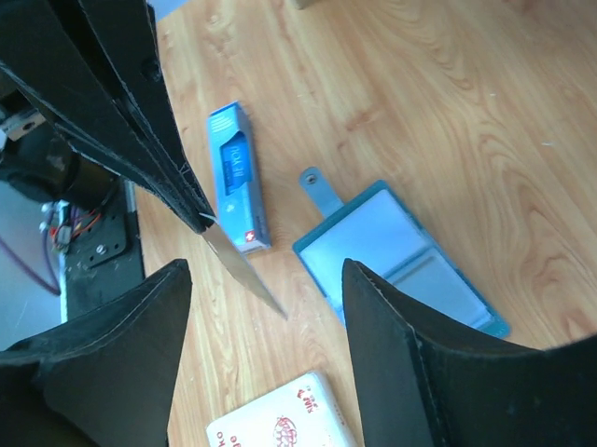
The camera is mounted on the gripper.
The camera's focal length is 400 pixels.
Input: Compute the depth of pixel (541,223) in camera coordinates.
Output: 32 centimeters
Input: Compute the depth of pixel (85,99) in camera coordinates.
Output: 13 centimeters
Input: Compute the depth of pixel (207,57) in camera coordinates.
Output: 52 centimeters
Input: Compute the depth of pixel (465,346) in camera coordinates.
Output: 7 centimeters
